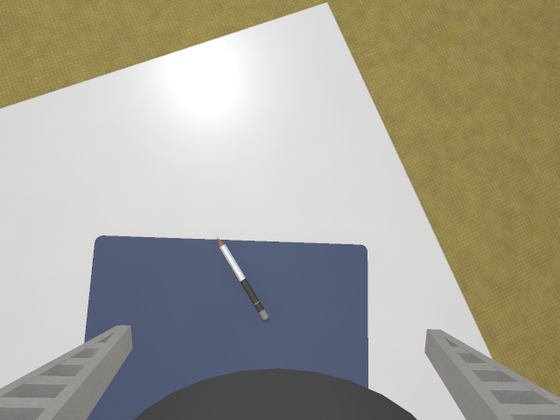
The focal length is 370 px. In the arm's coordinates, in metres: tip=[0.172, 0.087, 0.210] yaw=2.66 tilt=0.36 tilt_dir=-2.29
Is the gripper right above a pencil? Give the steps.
Pencil: pixel (242, 280)
Where the gripper would land: (255, 287)
Error right in the picture ≈ -0.014 m
Error up in the picture ≈ 0.007 m
Picture right, in the arm's axes = (cos(yaw), sin(yaw)) = (cos(2.66), sin(2.66)) = (-0.886, 0.463)
Picture up, in the arm's axes = (-sin(yaw), cos(yaw)) = (-0.463, -0.886)
Move = error right × picture right + error up × picture up = -0.014 × (-0.886, 0.463) + 0.007 × (-0.463, -0.886) = (0.009, -0.013) m
Goal = tip + move = (0.172, 0.087) + (0.009, -0.013) = (0.181, 0.074) m
Length of the move = √(0.009² + (-0.013)²) = 0.016 m
Lined up (within 0.02 m)? 0.016 < 0.02, so yes
